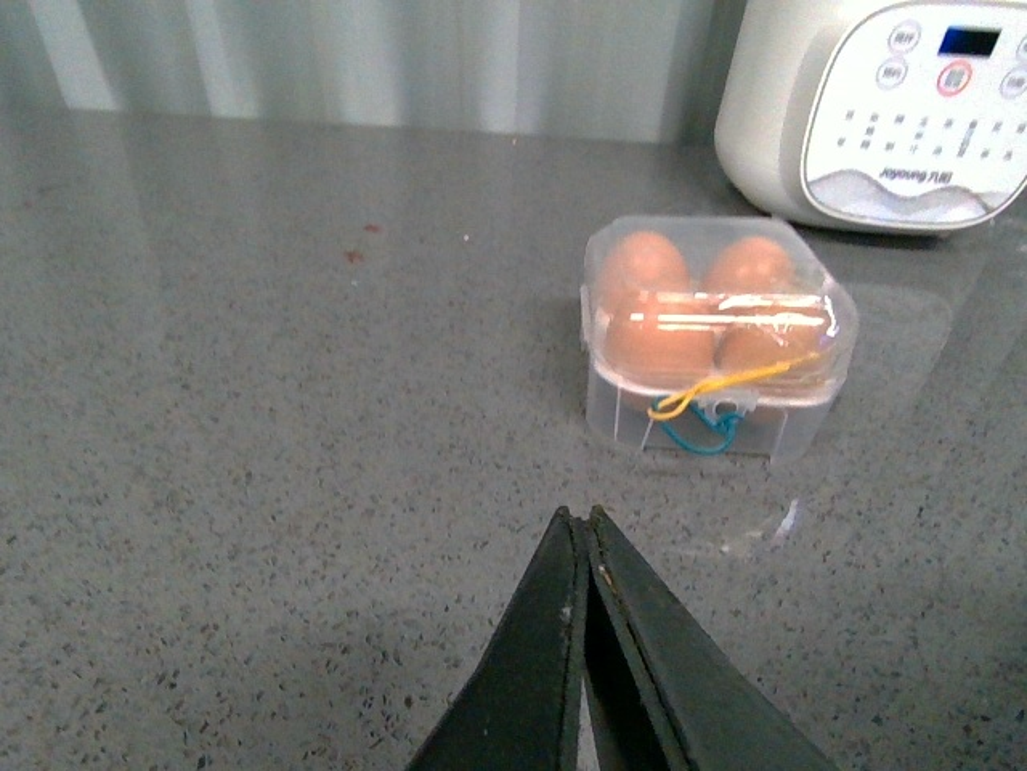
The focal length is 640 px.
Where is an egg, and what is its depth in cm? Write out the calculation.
Pixel: (755, 265)
Edge pixels: (713, 265), (793, 265)
Apparent size = 793 − 713 = 80 px
Physical size ≈ 3.3 cm
Distance = focal length × physical size / apparent size = 640 × 3.3 / 80 = 26.4 cm
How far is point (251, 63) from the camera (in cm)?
64.9
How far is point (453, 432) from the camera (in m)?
0.262
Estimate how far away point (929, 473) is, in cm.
25.9
